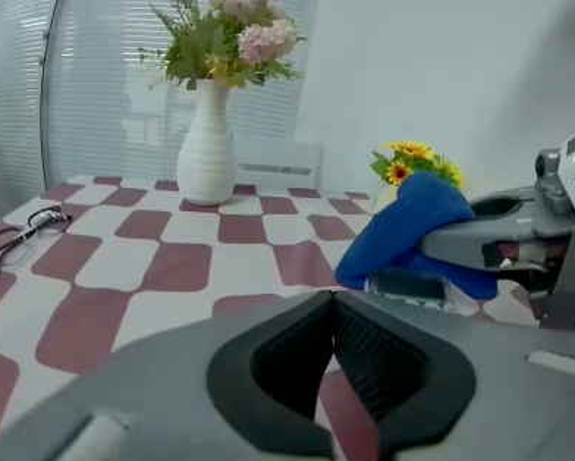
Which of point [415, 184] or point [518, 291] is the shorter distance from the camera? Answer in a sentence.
Between point [415, 184] and point [518, 291], the one closer to the camera is point [415, 184].
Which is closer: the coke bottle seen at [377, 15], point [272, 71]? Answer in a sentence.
I don't see any coke bottle in this image.
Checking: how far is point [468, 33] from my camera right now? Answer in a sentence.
Point [468, 33] has a depth from the camera of 10.2 inches.
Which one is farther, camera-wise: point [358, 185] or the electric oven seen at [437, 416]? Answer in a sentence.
I'd need a view that shows the electric oven, and this one doesn't.
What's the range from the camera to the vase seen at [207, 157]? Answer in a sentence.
The vase seen at [207, 157] appears at a camera distance of 12.9 inches.
